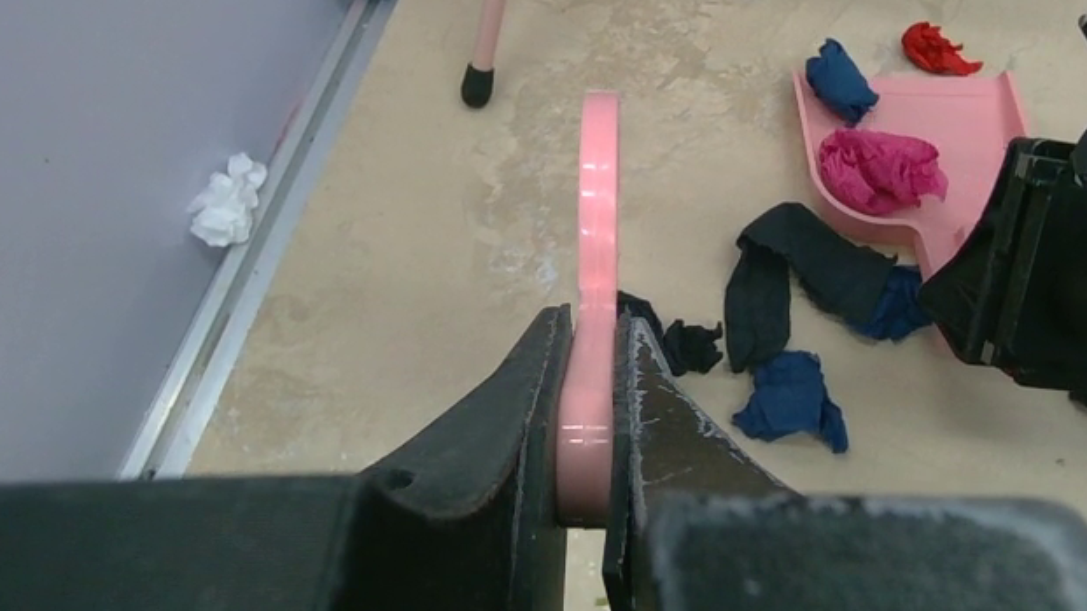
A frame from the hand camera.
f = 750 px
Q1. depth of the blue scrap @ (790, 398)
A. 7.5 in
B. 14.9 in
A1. B. 14.9 in

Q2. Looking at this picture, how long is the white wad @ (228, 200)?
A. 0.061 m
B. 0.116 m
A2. A. 0.061 m

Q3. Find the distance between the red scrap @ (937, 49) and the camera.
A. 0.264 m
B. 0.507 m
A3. B. 0.507 m

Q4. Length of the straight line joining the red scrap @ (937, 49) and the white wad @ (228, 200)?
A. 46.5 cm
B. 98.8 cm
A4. A. 46.5 cm

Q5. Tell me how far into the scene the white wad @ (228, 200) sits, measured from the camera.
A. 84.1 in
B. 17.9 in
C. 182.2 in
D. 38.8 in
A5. B. 17.9 in

